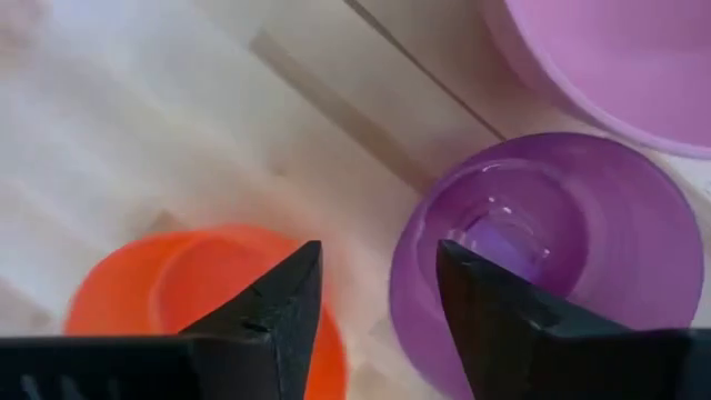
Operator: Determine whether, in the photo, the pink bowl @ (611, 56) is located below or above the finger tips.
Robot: Above.
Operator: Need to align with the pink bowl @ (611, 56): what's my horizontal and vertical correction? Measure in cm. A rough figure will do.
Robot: Right 11 centimeters / up 6 centimeters.
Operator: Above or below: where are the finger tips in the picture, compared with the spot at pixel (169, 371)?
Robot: Above.
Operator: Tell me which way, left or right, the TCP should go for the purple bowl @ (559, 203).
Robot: Right.
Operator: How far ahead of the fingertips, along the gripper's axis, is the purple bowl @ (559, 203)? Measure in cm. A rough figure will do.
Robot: 6 centimeters.
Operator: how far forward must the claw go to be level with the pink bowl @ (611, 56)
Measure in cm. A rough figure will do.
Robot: 8 centimeters.
